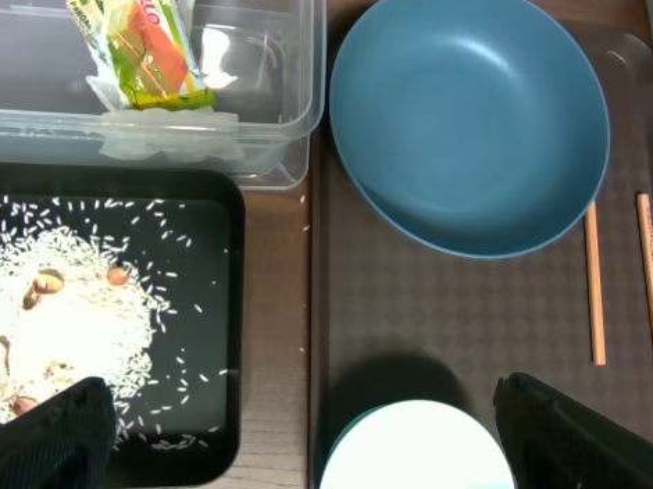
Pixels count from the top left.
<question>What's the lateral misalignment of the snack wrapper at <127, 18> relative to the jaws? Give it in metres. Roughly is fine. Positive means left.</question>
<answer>+0.10</answer>
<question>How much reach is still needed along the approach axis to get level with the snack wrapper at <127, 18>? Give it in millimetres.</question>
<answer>209</answer>
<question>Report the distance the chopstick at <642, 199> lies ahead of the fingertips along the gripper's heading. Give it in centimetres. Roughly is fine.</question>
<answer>27</answer>
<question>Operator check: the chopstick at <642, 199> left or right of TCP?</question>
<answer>right</answer>
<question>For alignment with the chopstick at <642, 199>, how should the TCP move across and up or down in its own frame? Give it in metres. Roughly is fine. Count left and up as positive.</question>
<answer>-0.27, -0.06</answer>
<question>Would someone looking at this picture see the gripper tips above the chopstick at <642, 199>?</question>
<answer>no</answer>
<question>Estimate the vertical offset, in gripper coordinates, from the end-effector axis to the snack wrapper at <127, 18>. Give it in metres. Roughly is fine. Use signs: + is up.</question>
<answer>+0.07</answer>
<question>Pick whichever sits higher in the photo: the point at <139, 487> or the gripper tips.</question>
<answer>the gripper tips</answer>
